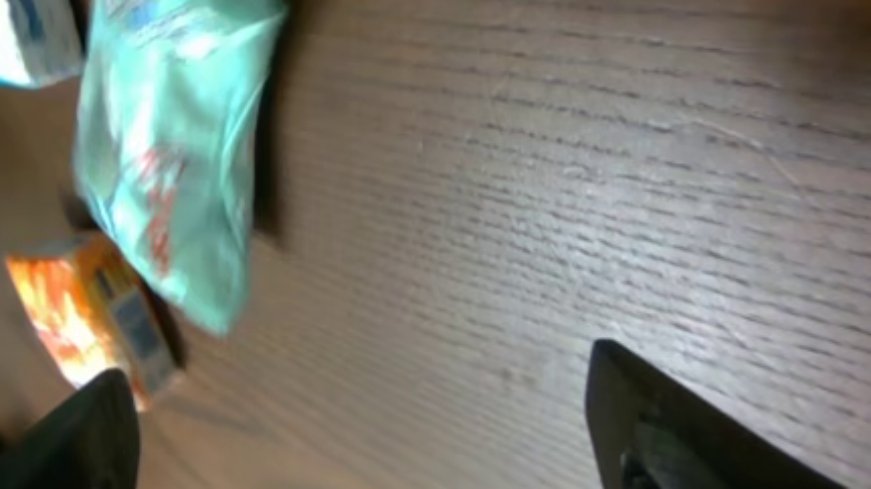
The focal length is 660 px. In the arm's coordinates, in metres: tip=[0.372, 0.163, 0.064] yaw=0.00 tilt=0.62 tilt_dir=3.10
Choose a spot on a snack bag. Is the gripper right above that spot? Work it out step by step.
Snack bag: at (85, 296)
Going straight down, the gripper lands at: (536, 214)
Gap right in the image ≈ -0.160 m
Gap up in the image ≈ -0.074 m
Image right, in the arm's axes = (cos(yaw), sin(yaw)) = (cos(0.00), sin(0.00)) = (1.000, 0.000)
Image up, in the arm's axes = (-sin(yaw), cos(yaw)) = (0.000, 1.000)
Move = gap right * image right + gap up * image up = -0.160 * (1.000, 0.000) + (-0.074) * (0.000, 1.000) = (-0.160, -0.074) m
Target = tip + move = (0.372, 0.163) + (-0.160, -0.074) = (0.212, 0.089) m
Length of the move = sqrt((-0.160)^2 + (-0.074)^2) = 0.176 m
Lined up (within 0.02 m)? 0.176 >= 0.02, so no
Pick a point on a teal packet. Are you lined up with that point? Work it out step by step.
Teal packet: at (188, 13)
Going straight down, the gripper lands at: (536, 214)
Gap right in the image ≈ -0.078 m
Gap up in the image ≈ 0.042 m
Image right, in the arm's axes = (cos(yaw), sin(yaw)) = (cos(0.00), sin(0.00)) = (1.000, 0.000)
Image up, in the arm's axes = (-sin(yaw), cos(yaw)) = (0.000, 1.000)
Move = gap right * image right + gap up * image up = -0.078 * (1.000, 0.000) + 0.042 * (0.000, 1.000) = (-0.078, 0.042) m
Target = tip + move = (0.372, 0.163) + (-0.078, 0.042) = (0.294, 0.205) m
Length of the move = sqrt((-0.078)^2 + 0.042^2) = 0.089 m
Lined up (within 0.02 m)? 0.089 >= 0.02, so no
